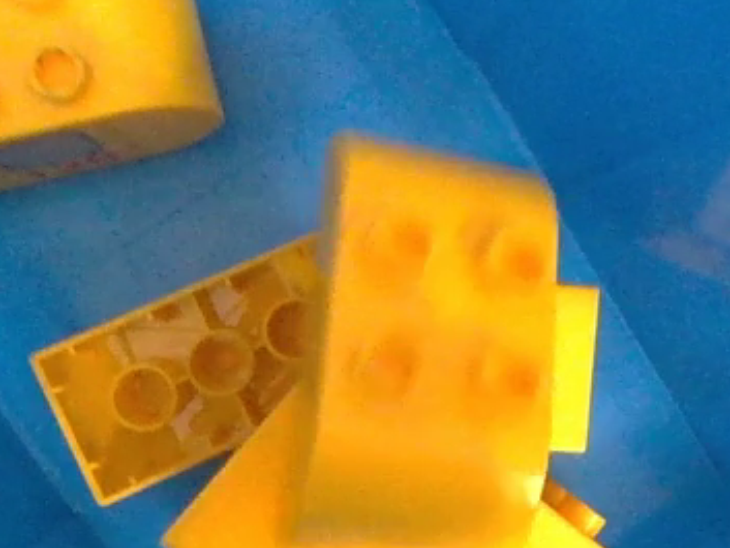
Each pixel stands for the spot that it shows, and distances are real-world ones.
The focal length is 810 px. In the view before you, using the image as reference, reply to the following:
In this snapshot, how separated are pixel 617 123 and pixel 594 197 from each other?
25mm

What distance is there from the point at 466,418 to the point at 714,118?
2.22 inches

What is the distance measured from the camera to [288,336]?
0.16 m

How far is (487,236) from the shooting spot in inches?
4.39

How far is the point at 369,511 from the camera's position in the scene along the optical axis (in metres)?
0.11

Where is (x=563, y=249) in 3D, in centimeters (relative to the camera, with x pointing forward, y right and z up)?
(18.3, 4.5, 0.5)

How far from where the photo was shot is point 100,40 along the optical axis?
5.51 inches

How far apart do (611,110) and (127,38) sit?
0.08m

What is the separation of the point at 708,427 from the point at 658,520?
0.083 feet

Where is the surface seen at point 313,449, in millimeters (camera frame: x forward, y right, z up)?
(107, -7, -23)

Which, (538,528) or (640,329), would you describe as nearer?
(538,528)

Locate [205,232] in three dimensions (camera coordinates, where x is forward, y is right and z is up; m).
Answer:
(0.178, -0.034, 0.009)

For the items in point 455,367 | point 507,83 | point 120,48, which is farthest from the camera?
point 507,83

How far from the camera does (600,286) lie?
18.4 centimetres

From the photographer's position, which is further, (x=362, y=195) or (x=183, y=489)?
(x=183, y=489)

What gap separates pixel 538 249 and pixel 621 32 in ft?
0.13

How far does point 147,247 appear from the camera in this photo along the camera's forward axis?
0.581ft

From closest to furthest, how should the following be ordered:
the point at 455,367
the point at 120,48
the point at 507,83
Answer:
the point at 455,367, the point at 120,48, the point at 507,83

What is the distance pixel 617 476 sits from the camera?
0.599 feet

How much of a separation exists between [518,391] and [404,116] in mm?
89

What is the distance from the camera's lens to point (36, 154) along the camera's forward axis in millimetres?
153

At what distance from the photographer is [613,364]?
0.18 m

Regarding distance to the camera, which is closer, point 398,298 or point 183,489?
point 398,298
